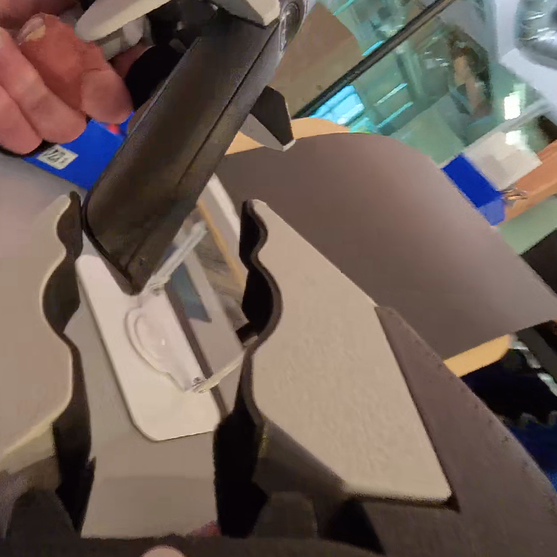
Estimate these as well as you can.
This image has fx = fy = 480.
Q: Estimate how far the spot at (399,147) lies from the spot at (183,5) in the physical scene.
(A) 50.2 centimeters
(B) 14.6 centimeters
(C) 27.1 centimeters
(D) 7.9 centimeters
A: (A)
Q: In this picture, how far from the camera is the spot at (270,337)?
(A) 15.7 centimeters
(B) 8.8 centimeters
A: (B)
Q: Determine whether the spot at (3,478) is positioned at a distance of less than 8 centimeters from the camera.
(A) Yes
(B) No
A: (A)
